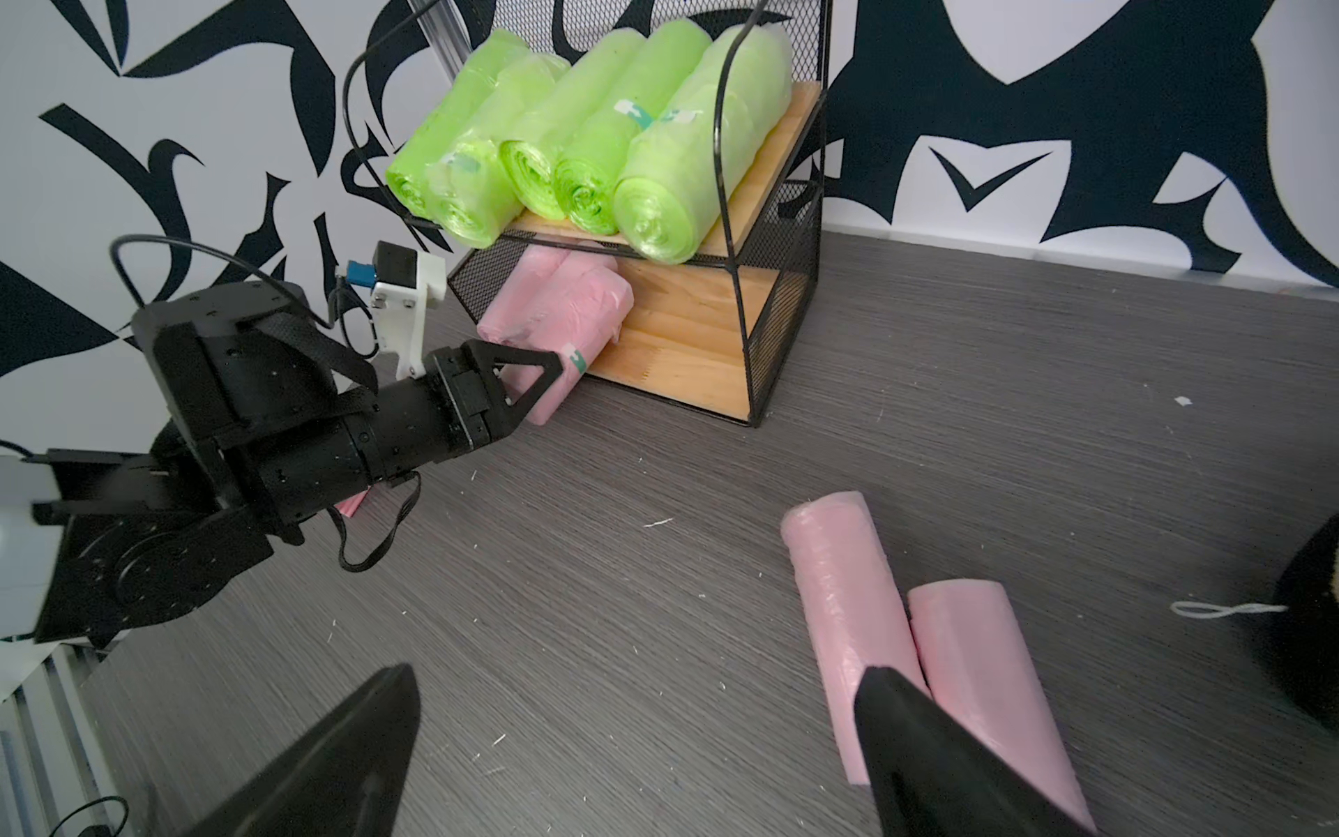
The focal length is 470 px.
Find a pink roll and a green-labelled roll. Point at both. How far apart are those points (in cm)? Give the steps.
Pink roll: at (844, 577), depth ≈ 26.8 cm
Green-labelled roll: at (537, 141), depth ≈ 27.4 cm
Gap across the image ≈ 29.4 cm
Depth gap = 27.4 - 26.8 = 0.6 cm
Distance = sqrt(gap across the image^2 + depth gap^2) = sqrt(29.4^2 + 0.6^2) = 29.4 cm
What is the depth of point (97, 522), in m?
0.198
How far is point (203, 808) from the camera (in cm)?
35.0
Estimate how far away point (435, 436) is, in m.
0.311
